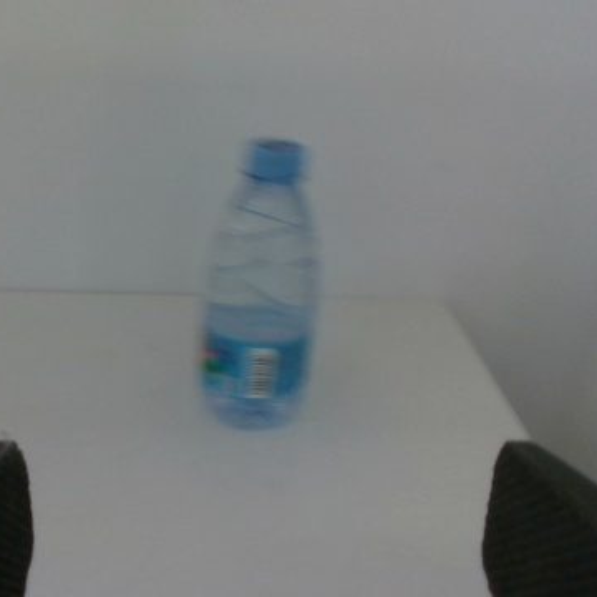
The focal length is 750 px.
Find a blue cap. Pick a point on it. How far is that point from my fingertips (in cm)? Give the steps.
Where the fingertips would meet: at (254, 504), depth: about 11.9 cm
Blue cap: at (276, 155), depth: about 37.6 cm
Ahead = object depth - fingertip depth = 37.6 - 11.9 = 25.7 cm
Right of the fingertips: about 2.7 cm
Down from the fingertips: about -10.6 cm
Distance = sqrt(ahead^2 + right^2 + down^2) = sqrt(25.7^2 + 2.7^2 + (-10.6)^2) = 27.9 cm
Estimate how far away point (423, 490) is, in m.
0.400
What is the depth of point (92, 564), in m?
0.342
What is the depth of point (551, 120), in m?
0.544
